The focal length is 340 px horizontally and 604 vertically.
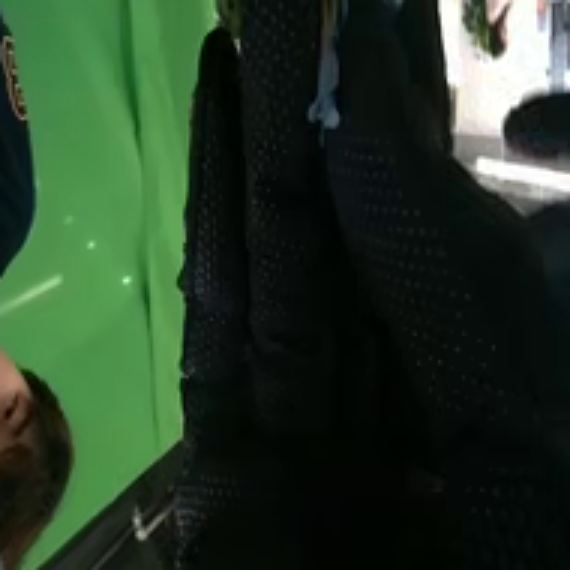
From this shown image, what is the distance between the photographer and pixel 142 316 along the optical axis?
1383mm

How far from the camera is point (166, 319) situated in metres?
1.452

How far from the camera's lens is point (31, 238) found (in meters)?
1.094

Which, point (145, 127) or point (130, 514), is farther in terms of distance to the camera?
point (130, 514)

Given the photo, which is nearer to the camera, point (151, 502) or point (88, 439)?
point (88, 439)

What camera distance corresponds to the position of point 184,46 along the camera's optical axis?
1.301 metres

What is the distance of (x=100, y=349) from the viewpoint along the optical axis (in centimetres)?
129.8

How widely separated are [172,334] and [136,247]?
10.74 inches

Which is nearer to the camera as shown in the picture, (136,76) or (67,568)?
(136,76)

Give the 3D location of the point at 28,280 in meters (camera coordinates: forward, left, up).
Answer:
(1.108, 0.803, 0.008)

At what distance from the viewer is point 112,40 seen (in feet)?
3.746

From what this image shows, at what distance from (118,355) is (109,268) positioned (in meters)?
0.205

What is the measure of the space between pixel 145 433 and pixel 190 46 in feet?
3.006

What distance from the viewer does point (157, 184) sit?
52.21 inches

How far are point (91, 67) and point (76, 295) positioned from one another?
0.436 m

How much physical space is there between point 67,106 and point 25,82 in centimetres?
10.4

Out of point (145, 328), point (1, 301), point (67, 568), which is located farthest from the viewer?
point (67, 568)

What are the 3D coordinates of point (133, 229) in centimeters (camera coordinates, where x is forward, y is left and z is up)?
(129.8, 56.4, 11.7)

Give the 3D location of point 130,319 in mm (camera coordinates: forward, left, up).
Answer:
(1354, 598, -75)

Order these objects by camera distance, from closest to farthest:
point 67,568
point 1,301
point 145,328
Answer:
point 1,301 → point 145,328 → point 67,568

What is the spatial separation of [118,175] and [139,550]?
1.987 meters

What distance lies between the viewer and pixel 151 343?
1426 mm

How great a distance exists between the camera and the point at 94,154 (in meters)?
1.166
